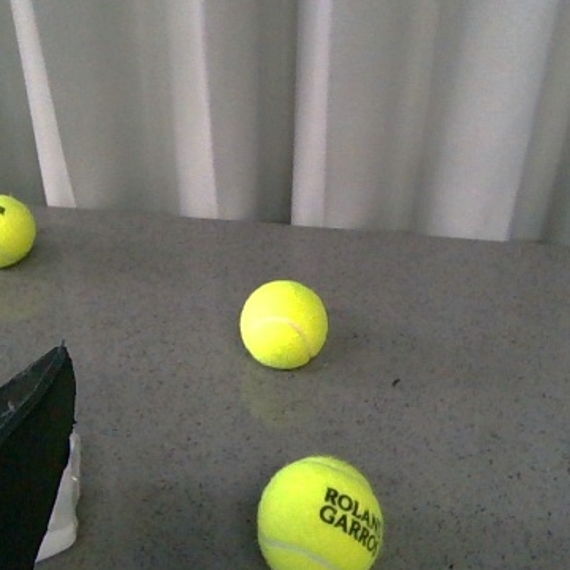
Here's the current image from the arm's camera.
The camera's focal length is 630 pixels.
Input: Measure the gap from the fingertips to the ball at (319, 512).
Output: 23.9 centimeters
